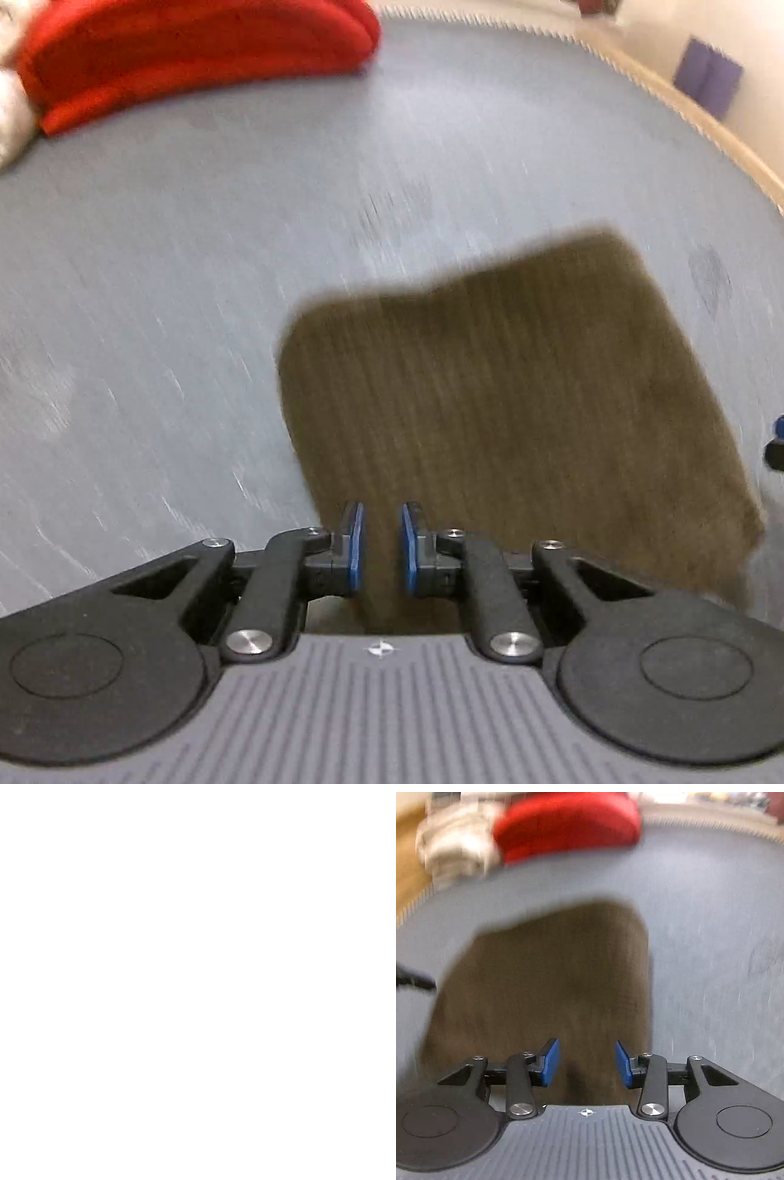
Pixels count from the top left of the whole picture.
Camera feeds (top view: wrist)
Input: How far would I have to move to get from the grey-blue mat at (156, 301) to the folded red garment at (198, 55) in a straight line in inches? Digits only.
Output: 18.8
Input: Could you work out the distance between the spot at pixel (425, 60) and the spot at pixel (265, 190) in inches? Digits only.
Output: 22.0
Input: Less than 41 in between the lens and the folded red garment at (198, 55)? True or false?
Output: true
Input: Out of the spot at pixel (265, 190) and the grey-blue mat at (156, 301), which one is the farther away?
Output: spot at pixel (265, 190)
Input: The spot at pixel (425, 60) is it farther from camera than the spot at pixel (301, 58)? True or false?
Output: true
Input: depth from camera for the spot at pixel (92, 171)
[inches] Digits only.
Output: 16.5
